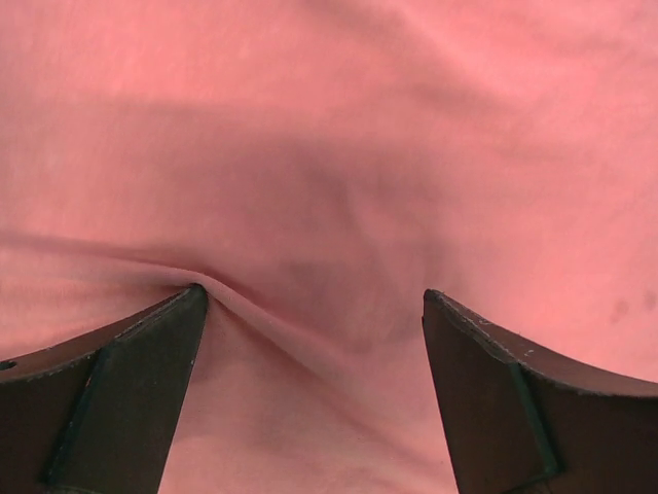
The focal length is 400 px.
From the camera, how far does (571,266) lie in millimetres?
204

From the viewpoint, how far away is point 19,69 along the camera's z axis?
12.2 centimetres

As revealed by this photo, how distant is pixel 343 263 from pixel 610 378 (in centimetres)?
10.7

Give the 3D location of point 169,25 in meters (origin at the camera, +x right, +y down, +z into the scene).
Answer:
(-0.052, -0.074, 0.132)

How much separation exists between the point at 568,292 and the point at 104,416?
21.2 centimetres

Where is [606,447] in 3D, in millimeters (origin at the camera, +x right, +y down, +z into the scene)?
(38, 27, 55)

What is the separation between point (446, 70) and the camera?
0.536ft

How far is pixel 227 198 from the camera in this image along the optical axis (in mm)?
149

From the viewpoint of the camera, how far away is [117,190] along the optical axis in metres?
0.137

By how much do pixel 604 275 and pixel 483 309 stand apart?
76 millimetres

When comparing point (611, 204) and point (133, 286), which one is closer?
point (133, 286)

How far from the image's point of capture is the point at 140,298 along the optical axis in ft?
0.482

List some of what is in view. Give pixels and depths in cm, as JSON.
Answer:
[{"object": "pink cloth", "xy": [339, 154], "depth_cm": 15.8}]

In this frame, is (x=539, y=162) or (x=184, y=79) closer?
(x=184, y=79)

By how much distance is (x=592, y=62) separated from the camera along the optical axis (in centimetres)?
18.3

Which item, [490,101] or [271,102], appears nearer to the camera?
[271,102]

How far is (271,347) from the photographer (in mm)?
166

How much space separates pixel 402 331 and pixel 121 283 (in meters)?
0.117
